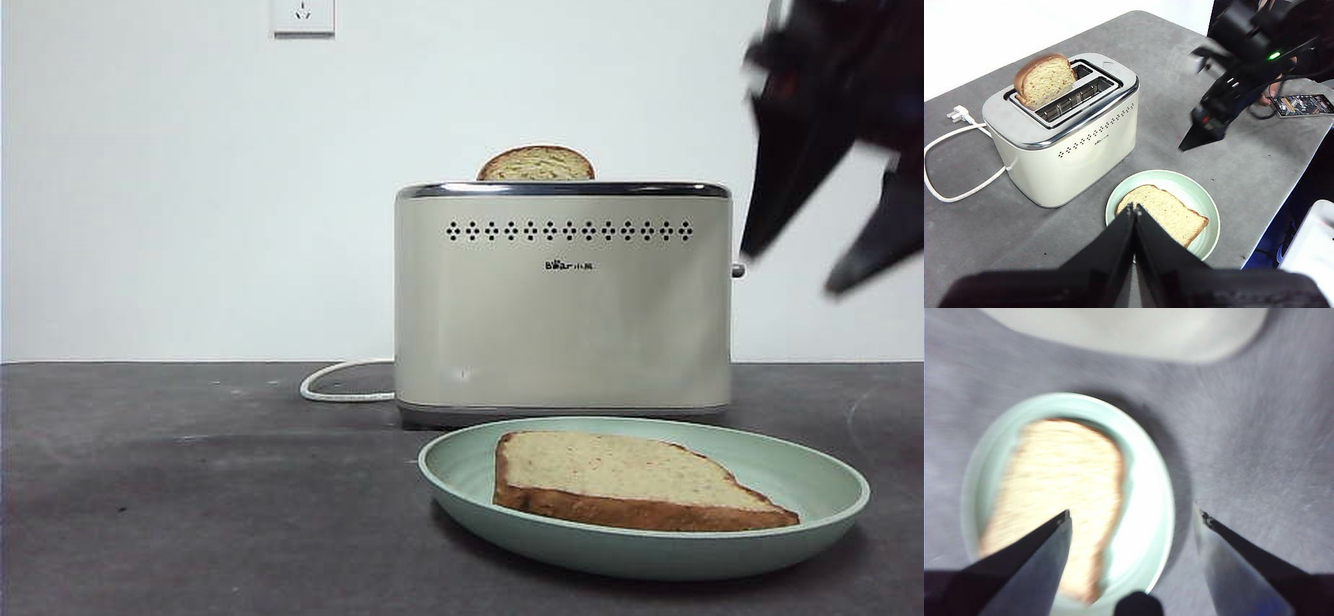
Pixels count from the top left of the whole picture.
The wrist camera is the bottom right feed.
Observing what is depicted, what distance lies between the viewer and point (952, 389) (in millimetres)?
326

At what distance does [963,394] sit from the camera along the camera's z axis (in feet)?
1.05

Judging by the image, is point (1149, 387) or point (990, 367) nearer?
point (1149, 387)

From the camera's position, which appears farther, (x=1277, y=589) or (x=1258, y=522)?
(x=1258, y=522)

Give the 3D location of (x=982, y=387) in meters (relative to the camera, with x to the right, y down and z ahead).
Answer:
(-0.163, -0.080, 0.313)

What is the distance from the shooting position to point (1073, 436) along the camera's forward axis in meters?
0.25

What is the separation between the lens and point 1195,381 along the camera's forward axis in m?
0.24

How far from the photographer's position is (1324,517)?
206 mm

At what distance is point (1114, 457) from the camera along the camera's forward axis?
0.789ft

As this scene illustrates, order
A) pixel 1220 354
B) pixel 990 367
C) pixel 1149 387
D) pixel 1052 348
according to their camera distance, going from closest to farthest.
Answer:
pixel 1220 354 < pixel 1149 387 < pixel 1052 348 < pixel 990 367

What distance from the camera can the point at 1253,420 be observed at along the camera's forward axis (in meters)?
0.22

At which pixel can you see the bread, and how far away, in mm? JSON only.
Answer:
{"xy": [1061, 494], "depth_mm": 250}

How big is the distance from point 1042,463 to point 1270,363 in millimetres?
204

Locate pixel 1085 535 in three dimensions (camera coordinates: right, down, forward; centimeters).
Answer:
(-4.1, 6.2, 24.2)

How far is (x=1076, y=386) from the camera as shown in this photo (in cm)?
27.6

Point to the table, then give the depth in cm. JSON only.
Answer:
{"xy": [1270, 430], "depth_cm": 22.0}

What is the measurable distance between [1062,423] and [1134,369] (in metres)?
0.08

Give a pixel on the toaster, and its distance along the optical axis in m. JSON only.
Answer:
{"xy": [1135, 331], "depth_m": 0.193}

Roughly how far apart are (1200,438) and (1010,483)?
17.4cm

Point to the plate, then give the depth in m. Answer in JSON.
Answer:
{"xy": [1152, 487], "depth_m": 0.242}

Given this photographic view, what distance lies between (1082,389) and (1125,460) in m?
0.08
